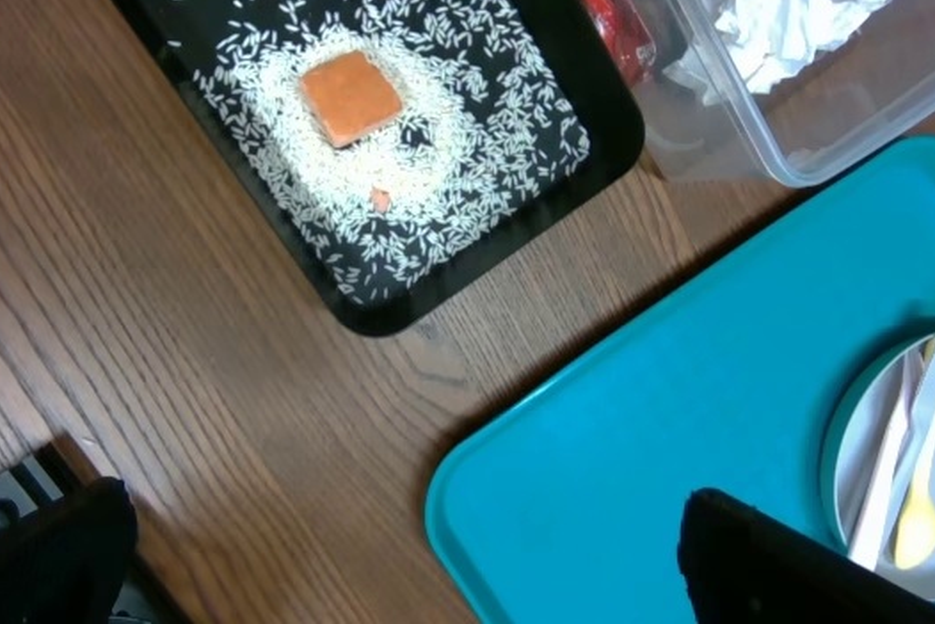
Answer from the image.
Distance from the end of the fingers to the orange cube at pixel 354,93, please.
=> 0.233 meters.
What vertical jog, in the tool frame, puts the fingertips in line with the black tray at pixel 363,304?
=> Down: 0.067 meters.
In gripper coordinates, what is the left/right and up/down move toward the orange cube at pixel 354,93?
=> Left: 0.027 meters / up: 0.042 meters.
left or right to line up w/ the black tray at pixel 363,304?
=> Left.
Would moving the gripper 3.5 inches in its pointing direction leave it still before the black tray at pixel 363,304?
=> Yes.
